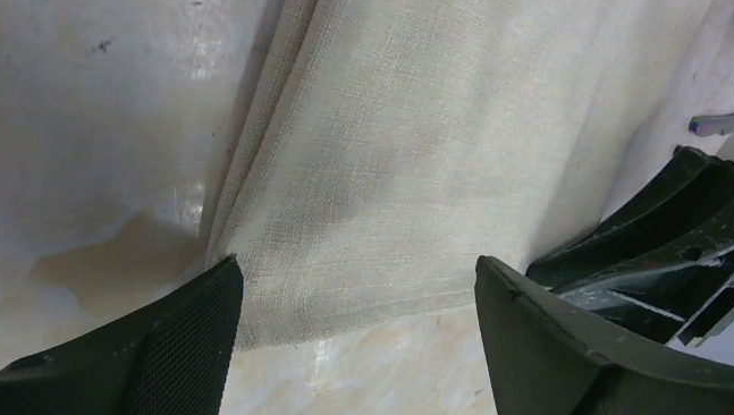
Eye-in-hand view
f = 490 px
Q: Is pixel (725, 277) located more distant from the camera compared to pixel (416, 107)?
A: Yes
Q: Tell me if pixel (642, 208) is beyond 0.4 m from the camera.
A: No
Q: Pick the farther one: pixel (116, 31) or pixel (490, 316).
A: Pixel (490, 316)
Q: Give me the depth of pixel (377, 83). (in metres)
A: Approximately 0.160 m
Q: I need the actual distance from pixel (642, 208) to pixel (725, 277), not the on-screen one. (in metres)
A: Approximately 0.056 m
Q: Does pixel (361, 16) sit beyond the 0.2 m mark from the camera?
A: No
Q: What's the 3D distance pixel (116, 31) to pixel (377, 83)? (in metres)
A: Approximately 0.080 m
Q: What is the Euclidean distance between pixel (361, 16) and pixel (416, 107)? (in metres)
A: Approximately 0.043 m
